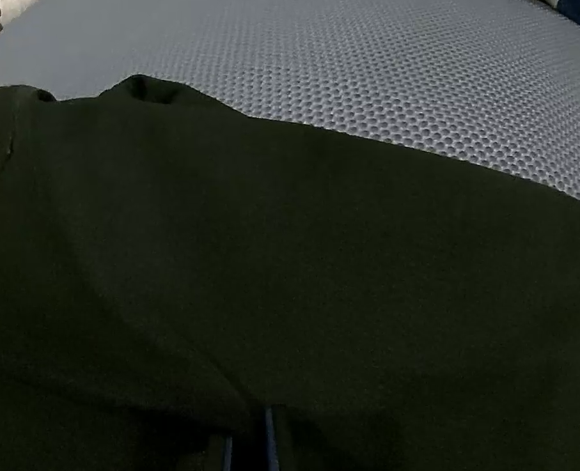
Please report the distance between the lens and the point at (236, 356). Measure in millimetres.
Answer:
122
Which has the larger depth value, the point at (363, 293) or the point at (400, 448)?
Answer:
point at (363, 293)
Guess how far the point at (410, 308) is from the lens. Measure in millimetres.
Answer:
130
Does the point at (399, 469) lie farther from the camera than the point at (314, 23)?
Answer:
no
